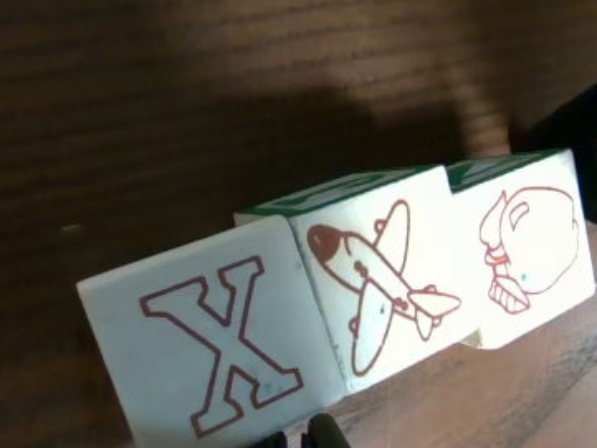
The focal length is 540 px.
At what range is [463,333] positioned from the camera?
0.302 feet

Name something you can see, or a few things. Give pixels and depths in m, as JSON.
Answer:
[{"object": "aeroplane block", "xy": [377, 285], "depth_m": 0.085}, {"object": "face block", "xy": [526, 243], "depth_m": 0.098}]

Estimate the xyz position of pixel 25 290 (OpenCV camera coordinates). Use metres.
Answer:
(-0.047, 0.011, 0.091)

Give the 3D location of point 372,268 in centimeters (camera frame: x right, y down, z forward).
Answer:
(1.2, 0.7, 8.5)

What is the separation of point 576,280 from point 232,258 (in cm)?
6.9

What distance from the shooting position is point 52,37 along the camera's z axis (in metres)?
0.092

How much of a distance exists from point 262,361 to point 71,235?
4.2cm

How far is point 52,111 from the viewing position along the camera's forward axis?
9.3 cm

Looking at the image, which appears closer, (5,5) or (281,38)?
(5,5)

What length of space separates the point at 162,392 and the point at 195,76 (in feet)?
0.195

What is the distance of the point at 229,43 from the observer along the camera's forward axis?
4.15 inches

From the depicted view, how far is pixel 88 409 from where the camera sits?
96 millimetres

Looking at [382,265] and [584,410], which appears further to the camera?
[584,410]

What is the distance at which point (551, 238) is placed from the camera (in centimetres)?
10.1

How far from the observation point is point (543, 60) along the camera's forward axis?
0.140 metres

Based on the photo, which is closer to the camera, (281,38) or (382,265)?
(382,265)

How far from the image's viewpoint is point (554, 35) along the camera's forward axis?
0.142m
